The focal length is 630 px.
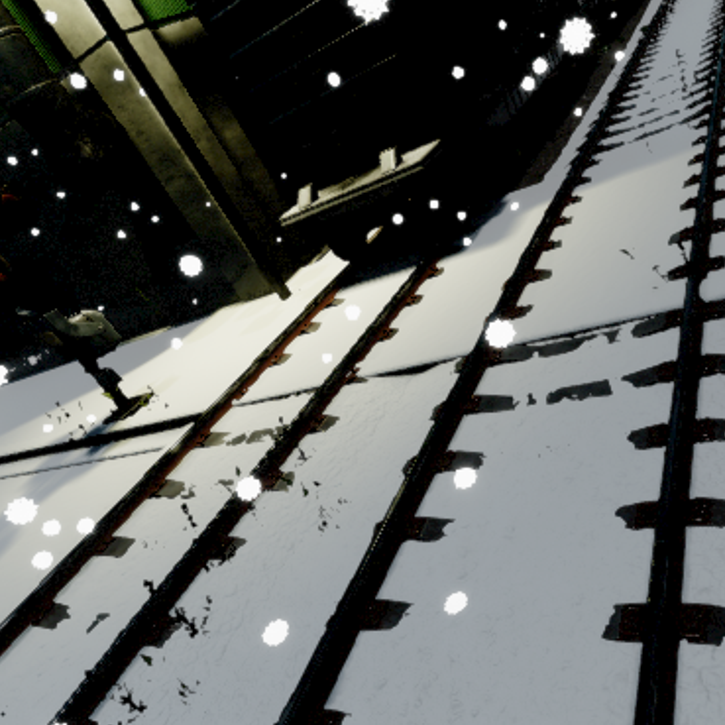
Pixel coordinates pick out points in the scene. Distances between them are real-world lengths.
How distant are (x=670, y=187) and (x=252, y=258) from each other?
8.17 m

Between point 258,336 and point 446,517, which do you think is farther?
point 258,336

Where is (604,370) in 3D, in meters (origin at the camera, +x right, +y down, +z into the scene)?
(2.12, 0.08, 5.25)

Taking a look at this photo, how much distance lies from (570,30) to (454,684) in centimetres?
357

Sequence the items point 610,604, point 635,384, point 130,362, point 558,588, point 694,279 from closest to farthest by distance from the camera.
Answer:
point 610,604 → point 558,588 → point 635,384 → point 694,279 → point 130,362

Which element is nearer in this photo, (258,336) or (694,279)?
(694,279)

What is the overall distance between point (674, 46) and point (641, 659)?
16514 mm

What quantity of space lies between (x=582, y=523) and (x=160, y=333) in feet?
44.2

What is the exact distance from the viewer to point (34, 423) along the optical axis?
14235 mm

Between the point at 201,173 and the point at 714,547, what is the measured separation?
10.6 metres

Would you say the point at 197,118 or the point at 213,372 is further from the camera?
the point at 197,118

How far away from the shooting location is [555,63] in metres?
15.4

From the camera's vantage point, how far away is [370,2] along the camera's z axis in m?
1.95

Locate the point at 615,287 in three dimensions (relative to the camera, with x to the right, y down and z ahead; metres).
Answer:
(2.62, -0.76, 6.23)

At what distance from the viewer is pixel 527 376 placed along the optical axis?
5.79 metres

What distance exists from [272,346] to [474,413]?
4.79 metres

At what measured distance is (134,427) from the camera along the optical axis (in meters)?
10.5

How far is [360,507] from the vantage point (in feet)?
17.8

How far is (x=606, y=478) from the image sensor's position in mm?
4111

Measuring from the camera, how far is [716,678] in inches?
104

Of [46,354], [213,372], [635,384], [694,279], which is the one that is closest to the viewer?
[635,384]

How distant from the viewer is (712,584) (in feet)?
10.0

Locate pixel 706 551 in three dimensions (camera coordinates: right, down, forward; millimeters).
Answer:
(1931, 1063, 3209)
